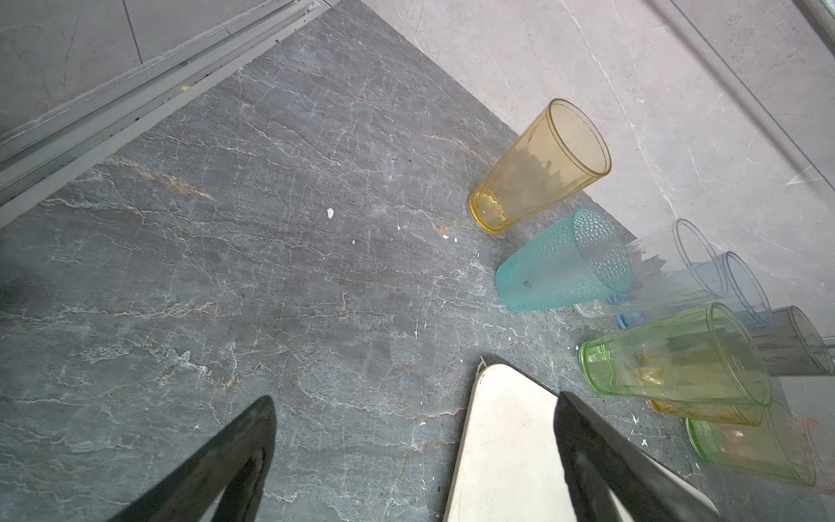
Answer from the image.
**You're trying to reach the teal tumbler at (572, 267). Move left or right?
(1) left
(2) right**
(2) right

**Is the amber tumbler at (558, 158) beyond where the jaws end up after a 10cm advance along their pointing direction?
(1) No
(2) Yes**
(2) Yes

**How far forward until the jaws are level with the teal tumbler at (572, 267)?
(1) 15.8cm
(2) 5.4cm
(3) 11.0cm
(4) 7.7cm**
(1) 15.8cm

**Left or right: where is the amber tumbler at (558, 158) relative to the jaws?
(1) right
(2) left**
(1) right

**Is moving up or moving down in the wrist cam view what aims the gripper at the amber tumbler at (558, 158)?
(1) up
(2) down**
(1) up

